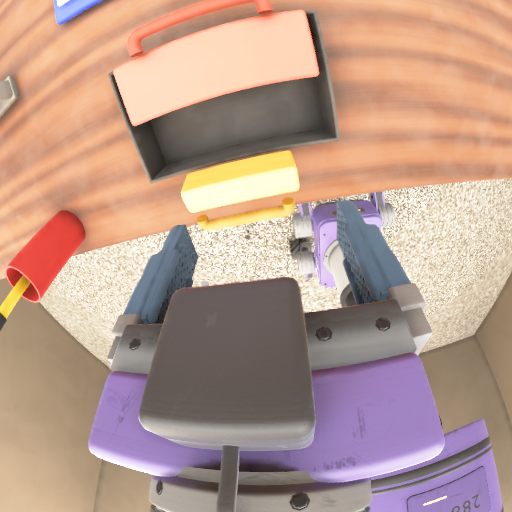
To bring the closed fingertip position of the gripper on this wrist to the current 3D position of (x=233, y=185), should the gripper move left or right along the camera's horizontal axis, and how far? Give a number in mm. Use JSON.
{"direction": "left", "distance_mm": 22}

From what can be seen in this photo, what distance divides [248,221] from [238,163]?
0.171 ft

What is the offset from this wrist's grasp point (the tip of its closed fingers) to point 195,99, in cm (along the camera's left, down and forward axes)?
(5.6, -11.8, 2.5)

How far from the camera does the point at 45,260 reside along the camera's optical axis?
258 millimetres

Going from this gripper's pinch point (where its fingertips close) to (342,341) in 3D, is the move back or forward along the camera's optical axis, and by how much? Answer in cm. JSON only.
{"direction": "back", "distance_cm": 9.4}

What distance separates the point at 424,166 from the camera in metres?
0.271

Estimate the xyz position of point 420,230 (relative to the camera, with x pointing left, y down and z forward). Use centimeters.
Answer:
(-94.5, -14.6, 122.0)

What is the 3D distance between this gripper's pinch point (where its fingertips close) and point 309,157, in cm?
16.8

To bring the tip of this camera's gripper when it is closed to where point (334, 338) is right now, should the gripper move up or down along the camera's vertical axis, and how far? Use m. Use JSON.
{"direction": "down", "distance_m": 0.039}

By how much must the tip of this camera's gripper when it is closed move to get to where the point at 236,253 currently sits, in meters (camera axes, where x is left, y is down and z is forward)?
(0.110, 0.003, 1.198)

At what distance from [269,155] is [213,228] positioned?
3.19 inches

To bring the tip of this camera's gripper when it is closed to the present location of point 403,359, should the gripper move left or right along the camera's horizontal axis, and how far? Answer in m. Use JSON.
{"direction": "right", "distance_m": 0.034}

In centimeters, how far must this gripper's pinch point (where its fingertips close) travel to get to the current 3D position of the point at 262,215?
5.5

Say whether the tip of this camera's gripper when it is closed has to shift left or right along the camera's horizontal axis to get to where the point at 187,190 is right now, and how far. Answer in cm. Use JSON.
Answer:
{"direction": "left", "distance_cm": 6.2}

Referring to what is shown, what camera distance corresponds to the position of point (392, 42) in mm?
177

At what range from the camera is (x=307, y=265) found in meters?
0.950

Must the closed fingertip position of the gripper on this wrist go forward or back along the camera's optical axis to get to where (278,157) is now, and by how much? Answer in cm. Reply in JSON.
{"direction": "forward", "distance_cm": 4.2}

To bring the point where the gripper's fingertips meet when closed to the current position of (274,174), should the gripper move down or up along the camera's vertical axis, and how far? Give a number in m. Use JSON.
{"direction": "up", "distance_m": 0.048}

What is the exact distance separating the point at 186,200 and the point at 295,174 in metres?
0.094

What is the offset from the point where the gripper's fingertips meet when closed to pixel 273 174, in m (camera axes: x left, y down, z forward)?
(-0.010, -0.048, 0.032)
